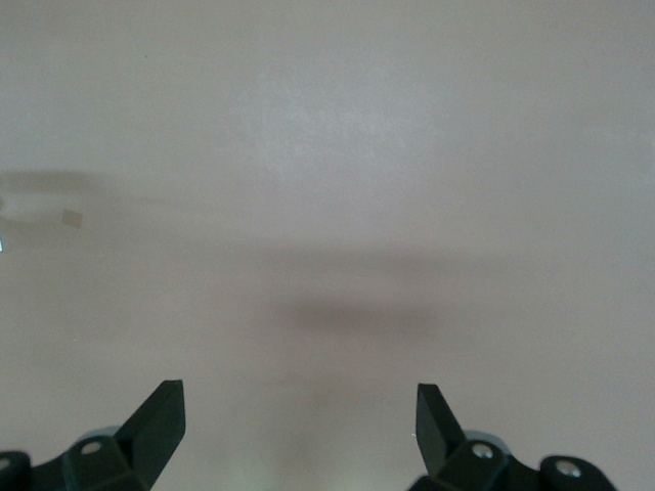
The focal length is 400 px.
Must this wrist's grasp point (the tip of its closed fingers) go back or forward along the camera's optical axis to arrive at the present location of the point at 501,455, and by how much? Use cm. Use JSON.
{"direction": "back", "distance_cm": 6.1}

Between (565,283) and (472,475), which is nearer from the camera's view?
(472,475)

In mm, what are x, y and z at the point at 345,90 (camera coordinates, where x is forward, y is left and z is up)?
(547, -21, 217)

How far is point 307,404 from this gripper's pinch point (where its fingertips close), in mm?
501

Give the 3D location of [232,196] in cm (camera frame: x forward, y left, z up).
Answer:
(57.8, 14.2, 7.3)

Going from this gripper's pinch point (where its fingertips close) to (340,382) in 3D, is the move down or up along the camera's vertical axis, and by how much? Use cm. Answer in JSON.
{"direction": "down", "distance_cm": 15.1}

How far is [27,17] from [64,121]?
0.14 meters

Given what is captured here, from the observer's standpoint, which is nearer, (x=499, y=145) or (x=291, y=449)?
(x=499, y=145)

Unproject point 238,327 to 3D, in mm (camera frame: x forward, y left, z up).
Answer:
(611, 141, -125)

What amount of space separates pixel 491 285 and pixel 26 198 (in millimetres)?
710

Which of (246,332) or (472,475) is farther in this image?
(246,332)

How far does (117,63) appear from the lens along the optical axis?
554mm

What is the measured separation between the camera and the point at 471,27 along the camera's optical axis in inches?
20.72

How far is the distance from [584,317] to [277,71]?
57.2 centimetres

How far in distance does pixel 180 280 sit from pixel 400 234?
0.34m

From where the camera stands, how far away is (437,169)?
55.9cm

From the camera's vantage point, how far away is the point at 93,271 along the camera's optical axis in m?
0.61

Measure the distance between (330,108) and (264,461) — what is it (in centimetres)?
56.5

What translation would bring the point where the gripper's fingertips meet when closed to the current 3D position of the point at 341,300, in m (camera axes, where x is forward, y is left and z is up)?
(0.433, -0.028, -0.020)

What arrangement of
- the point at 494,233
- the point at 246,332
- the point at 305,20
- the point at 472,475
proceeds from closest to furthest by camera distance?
the point at 472,475 → the point at 305,20 → the point at 494,233 → the point at 246,332

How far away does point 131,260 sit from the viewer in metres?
0.60

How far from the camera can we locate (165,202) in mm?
584

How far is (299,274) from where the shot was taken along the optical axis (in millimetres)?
593

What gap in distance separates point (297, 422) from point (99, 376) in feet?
1.08

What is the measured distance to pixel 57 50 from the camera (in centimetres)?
55.5

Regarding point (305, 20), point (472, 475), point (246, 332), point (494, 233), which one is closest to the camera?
point (472, 475)

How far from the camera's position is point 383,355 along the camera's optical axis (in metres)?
0.61
